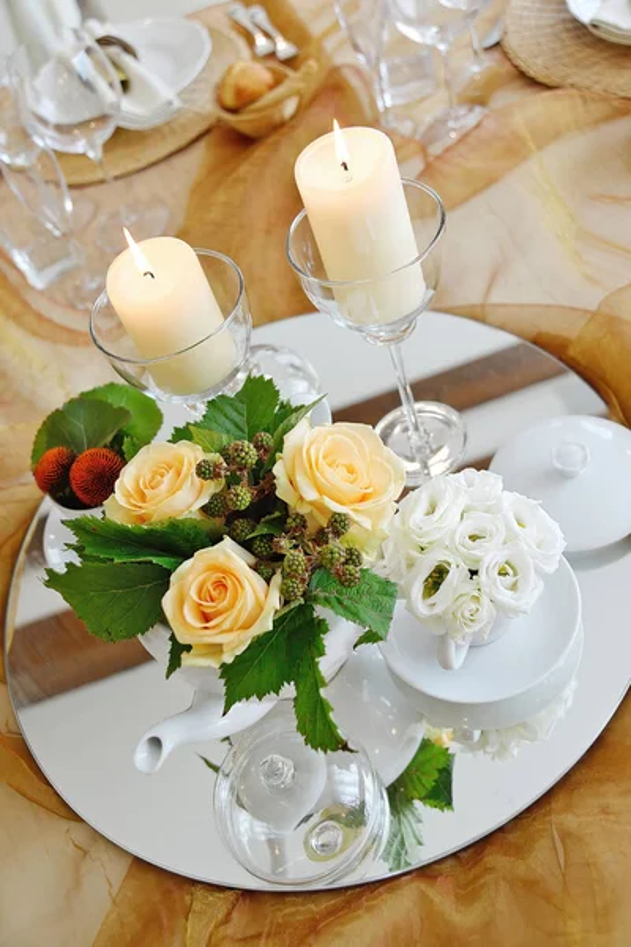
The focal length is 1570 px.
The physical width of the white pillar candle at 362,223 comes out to 67 mm.
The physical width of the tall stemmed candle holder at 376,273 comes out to 98 mm.
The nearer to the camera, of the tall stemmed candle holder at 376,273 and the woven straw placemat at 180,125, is the tall stemmed candle holder.
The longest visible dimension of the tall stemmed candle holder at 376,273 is 246 mm.
